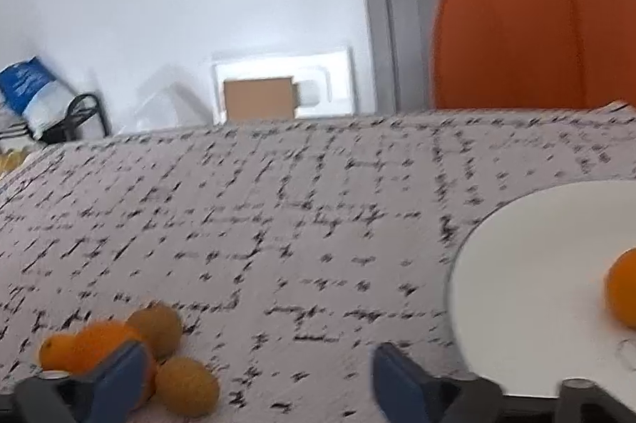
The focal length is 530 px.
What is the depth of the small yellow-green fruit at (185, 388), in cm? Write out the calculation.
Actual size ≈ 2.4 cm
Edge pixels: (176, 414), (197, 361)
Apparent size = √((197 - 176)² + (414 - 361)²) = 57 px
Depth = focal length × actual size / apparent size = 530 × 2.4 / 57 = 22.3 cm
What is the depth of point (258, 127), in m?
0.509
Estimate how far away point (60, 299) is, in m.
0.294
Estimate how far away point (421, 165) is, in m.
0.370
